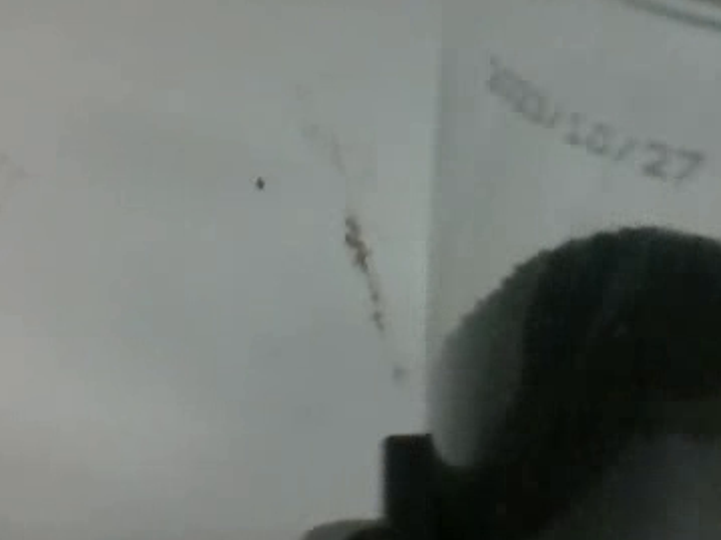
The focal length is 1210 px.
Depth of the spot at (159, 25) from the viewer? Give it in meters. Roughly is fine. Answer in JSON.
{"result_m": 0.36}
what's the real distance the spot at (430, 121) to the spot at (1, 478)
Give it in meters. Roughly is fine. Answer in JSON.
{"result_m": 0.16}
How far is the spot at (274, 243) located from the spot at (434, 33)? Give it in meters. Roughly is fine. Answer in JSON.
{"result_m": 0.11}
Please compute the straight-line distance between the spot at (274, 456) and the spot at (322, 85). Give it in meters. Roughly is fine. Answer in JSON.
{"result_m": 0.13}
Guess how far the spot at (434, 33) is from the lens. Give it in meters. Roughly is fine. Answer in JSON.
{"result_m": 0.39}
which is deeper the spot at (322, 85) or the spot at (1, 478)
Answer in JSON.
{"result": "spot at (322, 85)"}
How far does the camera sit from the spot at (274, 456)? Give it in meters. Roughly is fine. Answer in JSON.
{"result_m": 0.26}
